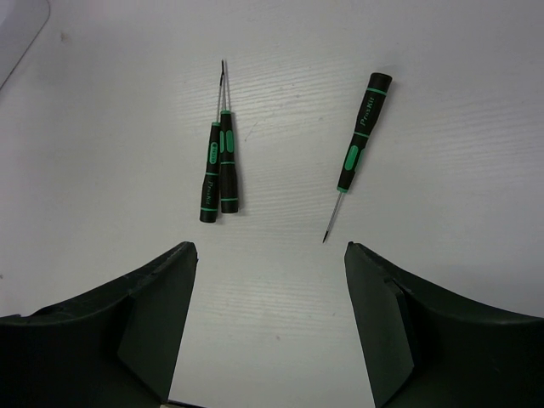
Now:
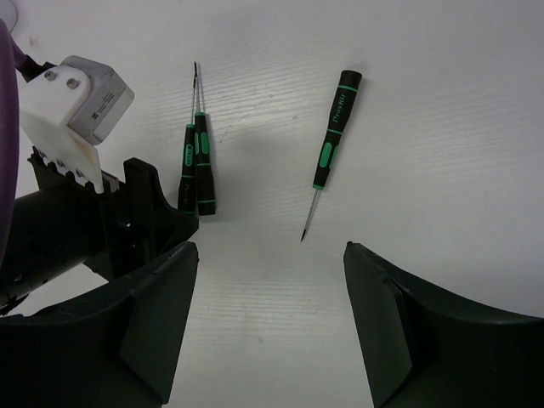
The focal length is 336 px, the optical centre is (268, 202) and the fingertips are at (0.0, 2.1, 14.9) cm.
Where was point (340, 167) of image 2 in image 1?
[366, 169]
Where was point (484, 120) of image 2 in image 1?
[518, 127]
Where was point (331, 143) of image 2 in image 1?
[358, 146]
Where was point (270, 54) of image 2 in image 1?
[298, 54]
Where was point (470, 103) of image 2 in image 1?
[504, 109]
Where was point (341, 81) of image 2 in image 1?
[370, 83]
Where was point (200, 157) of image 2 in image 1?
[224, 155]
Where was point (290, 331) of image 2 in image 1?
[308, 331]
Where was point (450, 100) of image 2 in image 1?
[483, 106]
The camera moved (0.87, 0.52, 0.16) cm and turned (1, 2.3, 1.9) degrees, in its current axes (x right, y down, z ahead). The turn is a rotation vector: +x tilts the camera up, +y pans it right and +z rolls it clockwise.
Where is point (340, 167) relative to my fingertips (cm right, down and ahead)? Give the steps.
Match in image 1: (366, 169)
Lens distortion: small
Without the rotation = (366, 169) rotated by (-1, -2.3, -1.9) degrees = (350, 172)
Disparity in x = 350 - 340 = 10 px
Pixels from centre = 350 - 268 = 82 px
Depth = (focal length · move right - pixels from centre · move ahead) / disparity = (336 · 0.87 - 82 · 0.16) / 10 = (292.32 - 13.12) / 10 = 279.2 / 10 = 27.9 cm
Right of the camera = (x - centre x) · depth / focal length = (340 - 268) · 27.9 / 336 = 6.0 cm
Down from the camera = (y - centre y) · depth / focal length = (167 - 202) · 27.9 / 336 = -2.9 cm
From the fingertips = (right, down, depth) - fingertips = (6.0, -2.9, 27.9) - (0.0, 2.1, 14.9) = (6.0, -5.0, 13.0) cm
Is that point where the fingertips would close? no
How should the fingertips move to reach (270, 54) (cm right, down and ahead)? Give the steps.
Match in image 1: (298, 54)
Lens distortion: small
Without the rotation = (298, 54) rotated by (-1, -2.3, -1.9) degrees = (280, 61)
Disparity in x = 280 - 270 = 10 px
Pixels from centre = 280 - 268 = 12 px
Depth = (focal length · move right - pixels from centre · move ahead) / disparity = (336 · 0.87 - 12 · 0.16) / 10 = (292.32 - 1.92) / 10 = 290.4 / 10 = 29.0 cm
Right of the camera = (x - centre x) · depth / focal length = (270 - 268) · 29.0 / 336 = 0.2 cm
Down from the camera = (y - centre y) · depth / focal length = (54 - 202) · 29.0 / 336 = -12.8 cm
From the fingertips = (right, down, depth) - fingertips = (0.2, -12.8, 29.0) - (0.0, 2.1, 14.9) = (0.2, -14.9, 14.1) cm
Is that point where the fingertips would close? no
